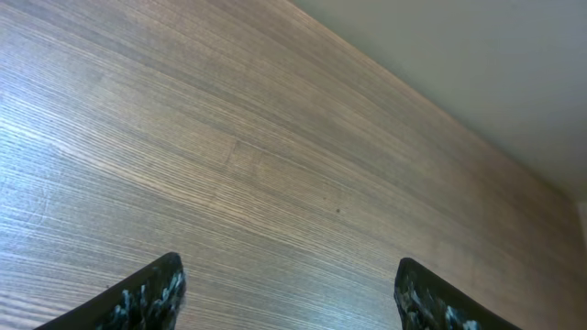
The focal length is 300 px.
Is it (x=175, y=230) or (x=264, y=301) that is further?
(x=264, y=301)

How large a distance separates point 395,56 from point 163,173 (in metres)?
0.465

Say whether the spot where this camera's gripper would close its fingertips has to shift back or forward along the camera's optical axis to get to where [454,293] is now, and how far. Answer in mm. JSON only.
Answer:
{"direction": "back", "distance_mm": 26}

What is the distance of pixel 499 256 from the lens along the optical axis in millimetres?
583

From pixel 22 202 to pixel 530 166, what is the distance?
96.9cm

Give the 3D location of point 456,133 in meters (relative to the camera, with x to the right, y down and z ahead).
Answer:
(0.346, -0.070, 0.632)

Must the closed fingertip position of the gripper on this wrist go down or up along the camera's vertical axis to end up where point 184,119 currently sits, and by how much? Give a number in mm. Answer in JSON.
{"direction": "up", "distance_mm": 89}

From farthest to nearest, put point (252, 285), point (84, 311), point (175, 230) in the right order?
point (252, 285) → point (175, 230) → point (84, 311)

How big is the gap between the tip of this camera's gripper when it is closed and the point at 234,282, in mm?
261

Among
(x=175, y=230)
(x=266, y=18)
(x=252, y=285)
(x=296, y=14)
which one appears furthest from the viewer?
(x=296, y=14)

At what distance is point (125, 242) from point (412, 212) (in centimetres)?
41.9

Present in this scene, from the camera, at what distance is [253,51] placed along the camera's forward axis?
0.434m

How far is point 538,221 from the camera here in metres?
0.700

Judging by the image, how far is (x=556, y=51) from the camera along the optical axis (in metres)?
0.479

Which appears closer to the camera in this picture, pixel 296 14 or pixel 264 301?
pixel 264 301

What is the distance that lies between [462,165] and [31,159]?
0.680m

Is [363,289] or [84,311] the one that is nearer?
[84,311]

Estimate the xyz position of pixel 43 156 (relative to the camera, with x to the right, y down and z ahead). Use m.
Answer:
(-0.237, -0.009, 0.279)

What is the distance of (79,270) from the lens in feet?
0.877

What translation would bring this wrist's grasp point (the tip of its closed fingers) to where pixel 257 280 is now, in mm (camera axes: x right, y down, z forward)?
(-42, 99, 247)

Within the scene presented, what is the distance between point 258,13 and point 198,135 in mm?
232

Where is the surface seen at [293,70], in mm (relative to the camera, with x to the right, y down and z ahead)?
(0, -149, 461)

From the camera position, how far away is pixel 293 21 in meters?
0.491

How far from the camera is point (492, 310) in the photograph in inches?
20.70

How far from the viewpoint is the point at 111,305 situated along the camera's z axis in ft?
0.200

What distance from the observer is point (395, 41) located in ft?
1.755

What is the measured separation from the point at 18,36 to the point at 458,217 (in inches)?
26.67
